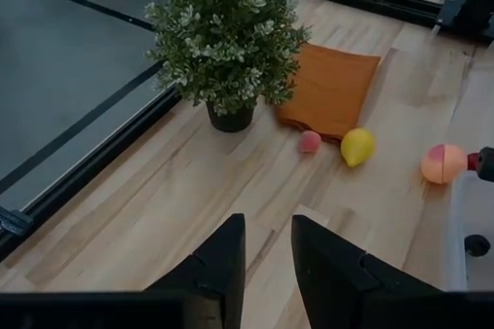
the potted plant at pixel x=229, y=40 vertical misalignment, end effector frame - up 79 mm
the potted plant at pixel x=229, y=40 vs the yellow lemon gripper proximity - the potted plant
